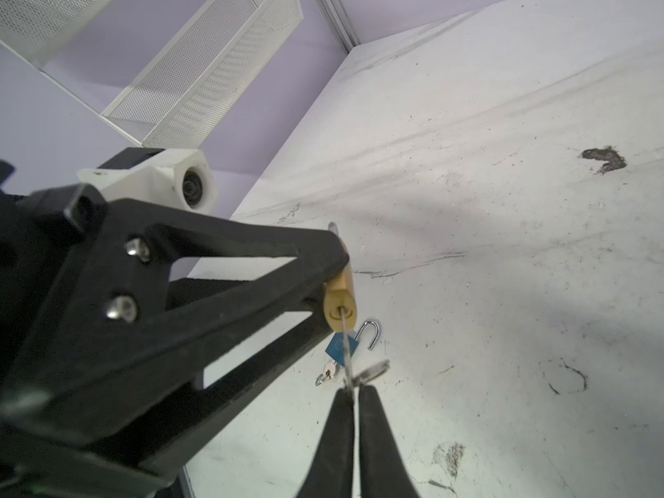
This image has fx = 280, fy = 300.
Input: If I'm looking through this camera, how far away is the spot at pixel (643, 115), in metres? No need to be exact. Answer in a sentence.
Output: The spot at pixel (643, 115) appears at a camera distance of 0.21 metres.
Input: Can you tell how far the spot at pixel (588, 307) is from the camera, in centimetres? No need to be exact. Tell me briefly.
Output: The spot at pixel (588, 307) sits 17 centimetres from the camera.
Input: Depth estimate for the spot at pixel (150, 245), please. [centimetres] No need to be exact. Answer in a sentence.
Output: Measured from the camera, the spot at pixel (150, 245) is 9 centimetres away.
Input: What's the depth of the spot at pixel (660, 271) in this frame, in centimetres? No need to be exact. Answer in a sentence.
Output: The range from the camera to the spot at pixel (660, 271) is 16 centimetres.
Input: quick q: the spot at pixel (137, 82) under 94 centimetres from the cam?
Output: yep
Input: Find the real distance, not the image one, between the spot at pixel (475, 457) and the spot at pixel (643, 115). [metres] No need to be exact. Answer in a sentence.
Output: A straight line from the spot at pixel (475, 457) to the spot at pixel (643, 115) would be 0.28 metres long.
